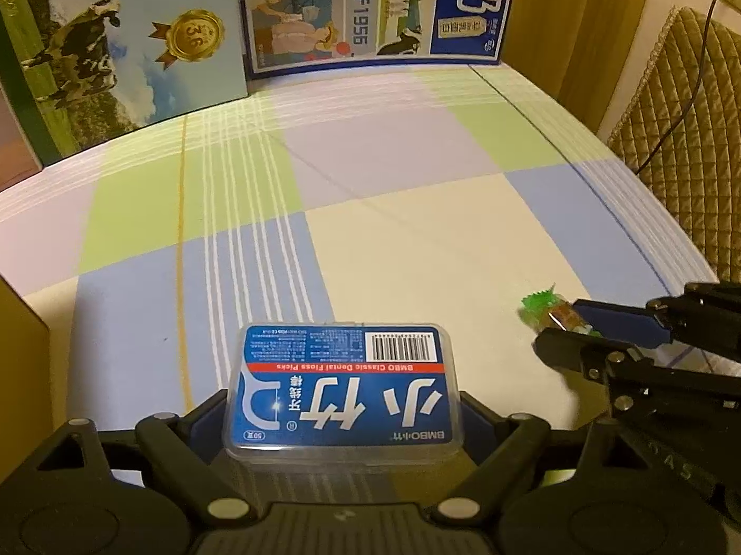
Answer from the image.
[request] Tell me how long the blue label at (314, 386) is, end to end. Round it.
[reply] approx. 0.07 m
